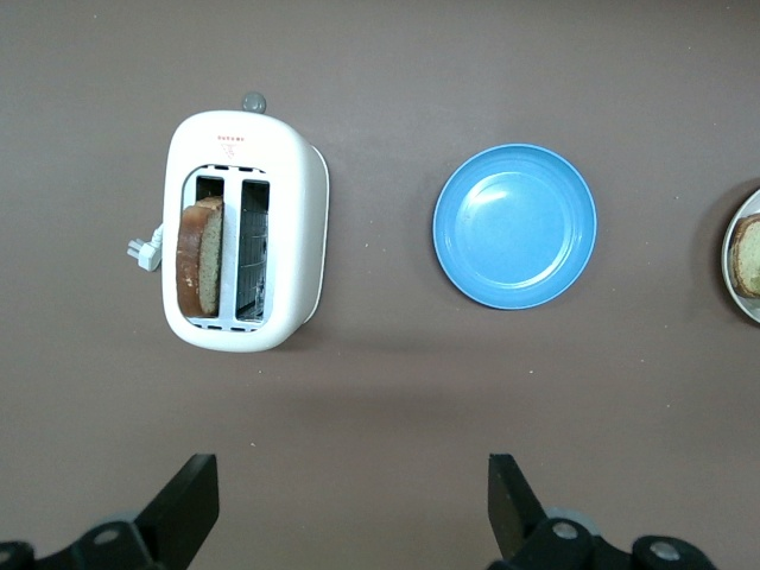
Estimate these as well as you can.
**Question:** Measure the sideways offset of the toaster near (291, 227) from the jaws.
(A) right by 73 millimeters (B) left by 73 millimeters
**Answer:** B

**Question:** If the hand keeps moving straight where it points, how far until the fingertips are level with the toaster near (291, 227)?
(A) 260 millimeters (B) 982 millimeters (C) 133 millimeters (D) 505 millimeters
**Answer:** A

**Question:** up or down in the cam view to aim at the toaster near (291, 227)
(A) down (B) up
**Answer:** B

